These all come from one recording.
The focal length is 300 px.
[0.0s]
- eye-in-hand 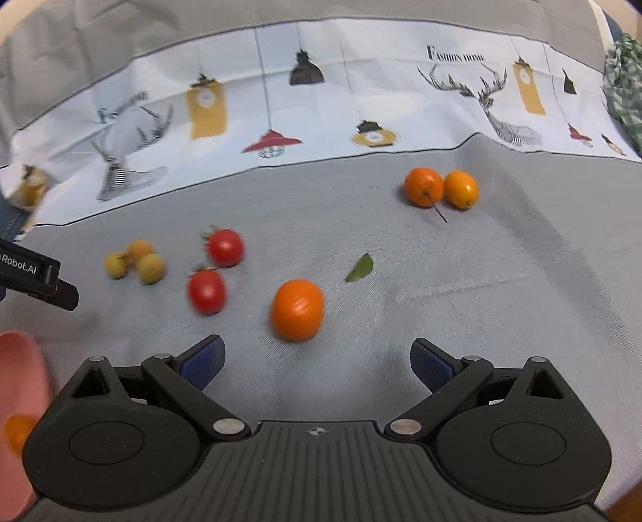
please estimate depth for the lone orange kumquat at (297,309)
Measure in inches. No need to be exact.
7 inches
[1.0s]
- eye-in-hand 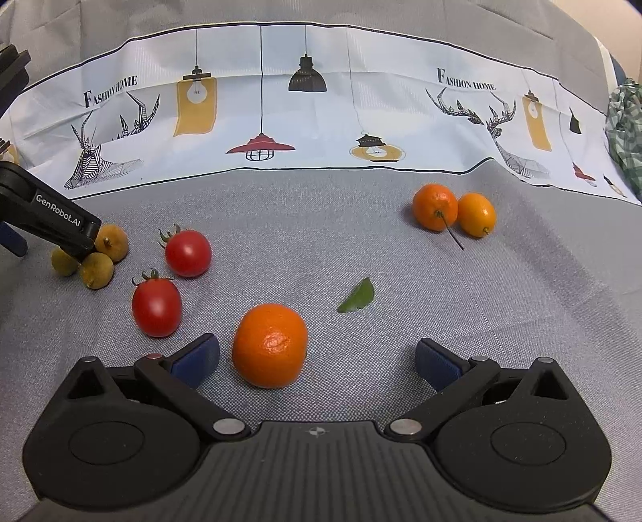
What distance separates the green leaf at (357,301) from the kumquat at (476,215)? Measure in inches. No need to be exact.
5 inches
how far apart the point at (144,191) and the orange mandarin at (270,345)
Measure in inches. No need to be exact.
10 inches
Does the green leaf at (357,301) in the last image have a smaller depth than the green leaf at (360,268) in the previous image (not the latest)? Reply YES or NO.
YES
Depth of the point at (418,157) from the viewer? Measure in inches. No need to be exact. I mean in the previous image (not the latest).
13 inches
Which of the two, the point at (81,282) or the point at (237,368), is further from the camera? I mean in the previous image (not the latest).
the point at (81,282)
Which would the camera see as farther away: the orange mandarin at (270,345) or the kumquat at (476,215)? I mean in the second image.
the kumquat
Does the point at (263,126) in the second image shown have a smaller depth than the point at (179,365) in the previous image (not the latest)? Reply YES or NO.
NO
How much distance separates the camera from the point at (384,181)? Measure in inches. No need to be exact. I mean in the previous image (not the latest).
12 inches
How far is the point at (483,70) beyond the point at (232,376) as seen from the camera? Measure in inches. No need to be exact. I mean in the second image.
11 inches
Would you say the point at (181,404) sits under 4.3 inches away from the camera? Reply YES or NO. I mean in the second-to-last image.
YES
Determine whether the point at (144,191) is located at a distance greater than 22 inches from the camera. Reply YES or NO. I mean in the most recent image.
NO
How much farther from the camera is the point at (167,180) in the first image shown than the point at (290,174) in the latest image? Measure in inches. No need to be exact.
3 inches
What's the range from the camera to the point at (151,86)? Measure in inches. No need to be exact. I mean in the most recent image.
13 inches
